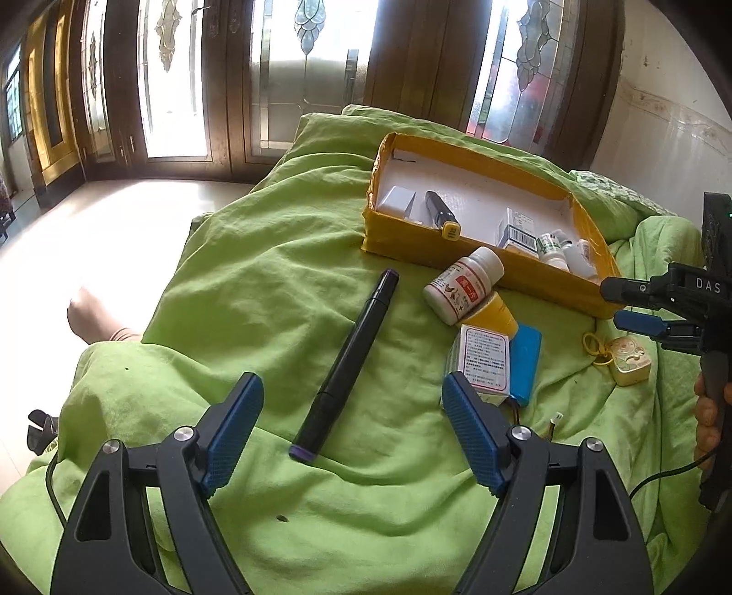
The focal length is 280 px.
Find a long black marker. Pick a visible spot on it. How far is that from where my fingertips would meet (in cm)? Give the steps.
Where the fingertips would meet: pixel (352, 374), depth ≈ 13.1 cm
Long black marker: pixel (347, 361), depth ≈ 15.6 cm
Ahead = object depth - fingertip depth = 15.6 - 13.1 = 2.5 cm
Right of the fingertips ≈ -0.3 cm
Down from the fingertips ≈ -0.1 cm
Distance = √(ahead² + right² + down²) = √(2.5² + (-0.3)² + (-0.1)²) = 2.5 cm
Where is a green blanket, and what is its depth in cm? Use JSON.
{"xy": [274, 284], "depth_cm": 17.5}
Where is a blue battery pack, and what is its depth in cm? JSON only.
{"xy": [525, 361], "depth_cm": 17.6}
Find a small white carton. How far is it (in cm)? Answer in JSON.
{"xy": [484, 359], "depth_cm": 15.0}
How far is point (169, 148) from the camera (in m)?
1.172
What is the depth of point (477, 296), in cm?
18.7
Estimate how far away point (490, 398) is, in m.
0.138
